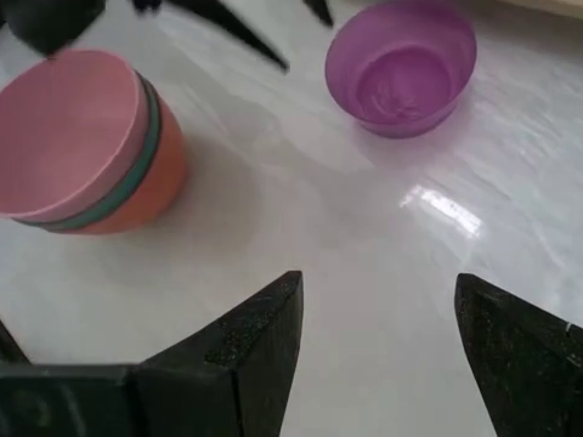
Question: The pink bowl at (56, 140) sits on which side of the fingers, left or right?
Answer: Confirmed: left.

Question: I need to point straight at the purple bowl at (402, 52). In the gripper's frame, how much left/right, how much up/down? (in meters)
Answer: It's 0.041 meters to the right and 0.073 meters up.

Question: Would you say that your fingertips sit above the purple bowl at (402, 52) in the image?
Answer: No.

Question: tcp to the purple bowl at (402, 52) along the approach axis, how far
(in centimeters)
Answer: Approx. 28.2 centimeters.

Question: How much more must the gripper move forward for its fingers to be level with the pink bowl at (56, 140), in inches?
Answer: Something like 9.5 inches.

